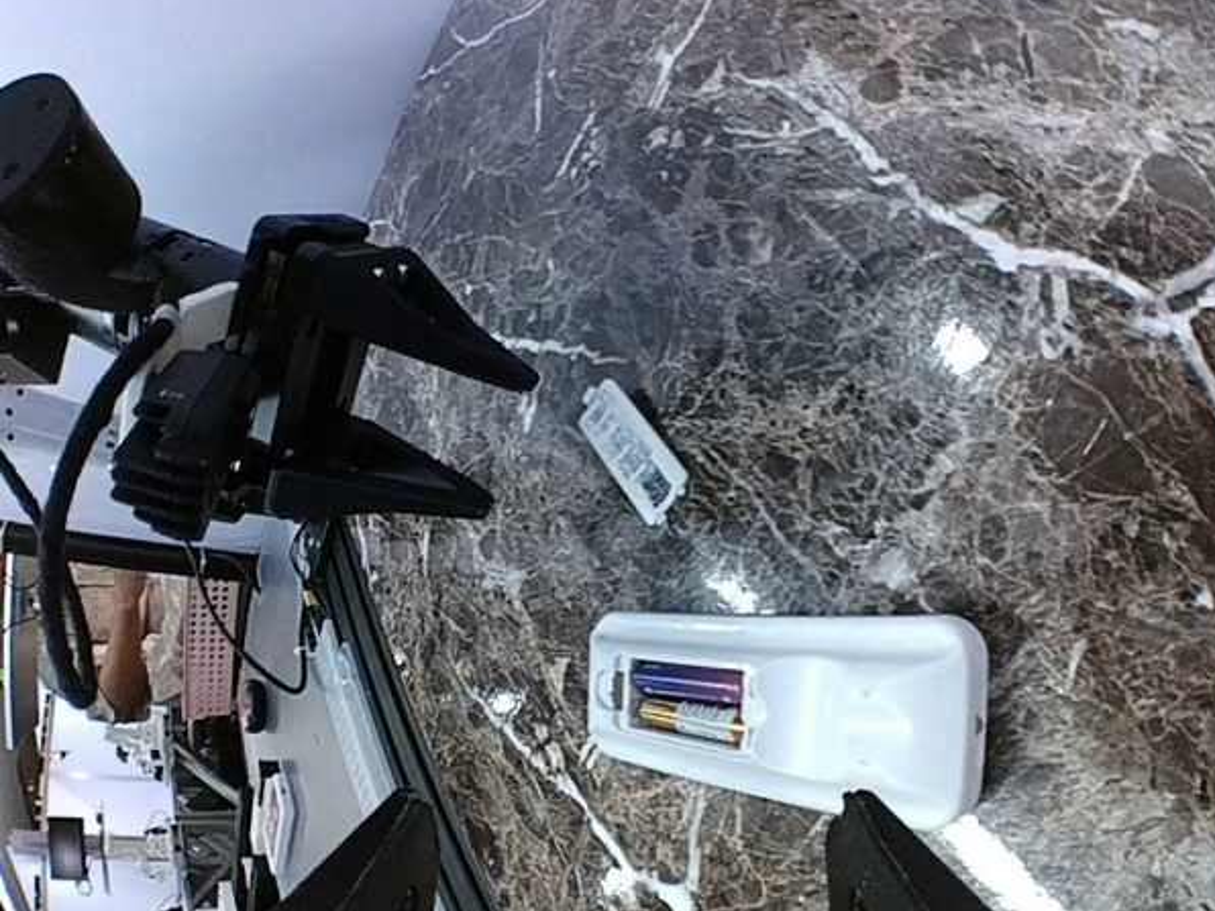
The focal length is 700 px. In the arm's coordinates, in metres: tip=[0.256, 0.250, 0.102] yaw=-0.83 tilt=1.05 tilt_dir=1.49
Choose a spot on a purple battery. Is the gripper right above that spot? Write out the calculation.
Purple battery: at (714, 685)
Where the gripper would land: (879, 762)
Offset right in the image ≈ -0.052 m
Offset up in the image ≈ 0.017 m
Image right, in the arm's axes = (cos(yaw), sin(yaw)) = (cos(-0.83), sin(-0.83)) = (0.675, -0.738)
Image up, in the arm's axes = (-sin(yaw), cos(yaw)) = (0.738, 0.675)
Move = offset right * image right + offset up * image up = -0.052 * (0.675, -0.738) + 0.017 * (0.738, 0.675) = (-0.023, 0.050) m
Target = tip + move = (0.256, 0.250) + (-0.023, 0.050) = (0.233, 0.300) m
Distance to move = sqrt((-0.023)^2 + 0.050^2) = 0.055 m
Lined up (within 0.02 m)? 0.055 >= 0.02, so no
